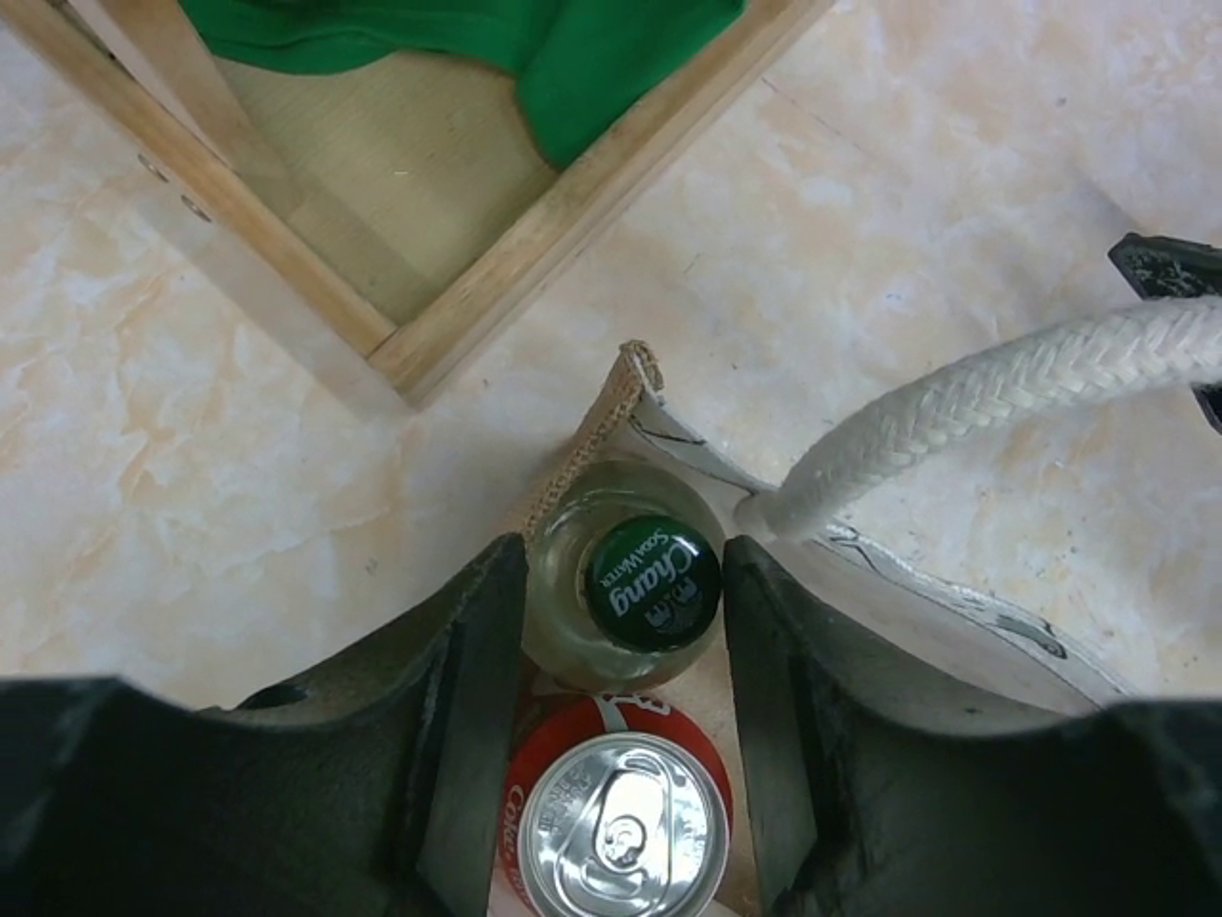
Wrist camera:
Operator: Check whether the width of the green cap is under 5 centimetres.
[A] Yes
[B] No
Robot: A
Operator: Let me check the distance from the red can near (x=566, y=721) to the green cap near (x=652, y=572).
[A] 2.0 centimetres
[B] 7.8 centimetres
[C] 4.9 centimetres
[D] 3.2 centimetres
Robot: B
